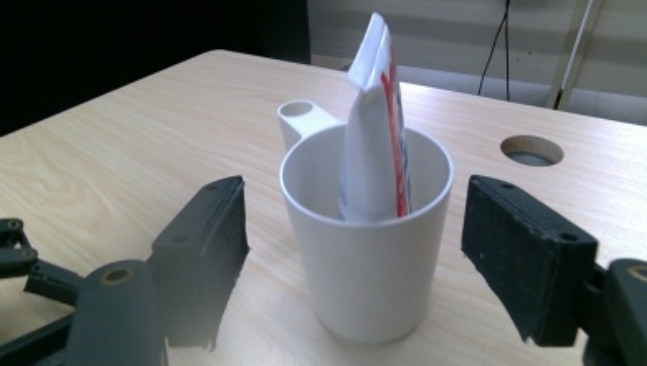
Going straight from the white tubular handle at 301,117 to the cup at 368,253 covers 0.091 m.
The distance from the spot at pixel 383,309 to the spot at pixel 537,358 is 0.084 m.
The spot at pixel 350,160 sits 0.116 m from the camera.
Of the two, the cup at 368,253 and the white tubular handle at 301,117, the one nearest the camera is the cup.
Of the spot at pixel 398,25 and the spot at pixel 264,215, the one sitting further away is the spot at pixel 398,25.
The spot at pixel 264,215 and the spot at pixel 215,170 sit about 0.088 m from each other.
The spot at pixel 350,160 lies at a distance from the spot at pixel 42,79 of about 1.311 m.
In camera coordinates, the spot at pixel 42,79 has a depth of 1.064 m.
